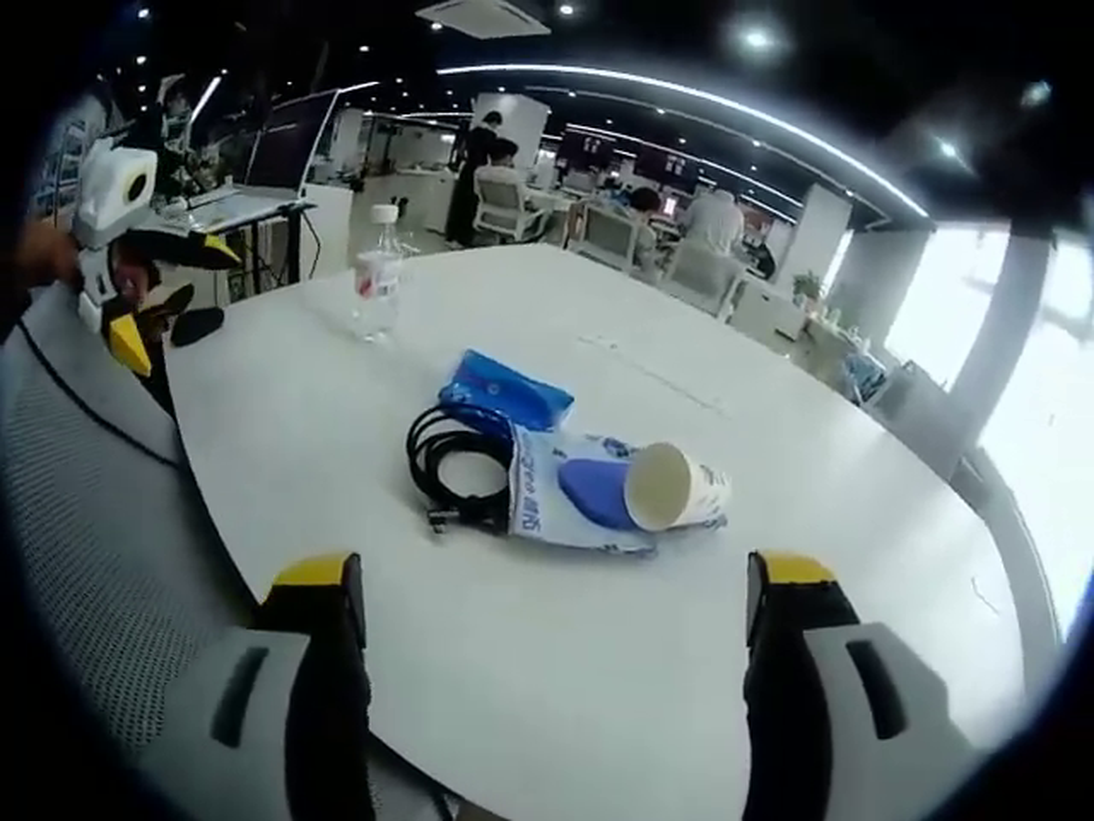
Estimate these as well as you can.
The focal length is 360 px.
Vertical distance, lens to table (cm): 24
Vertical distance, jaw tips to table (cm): 13
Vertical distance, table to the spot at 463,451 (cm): 0
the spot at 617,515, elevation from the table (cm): 2
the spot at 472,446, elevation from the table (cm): 0
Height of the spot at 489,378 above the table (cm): 3
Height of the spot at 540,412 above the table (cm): 2
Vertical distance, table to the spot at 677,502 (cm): 6
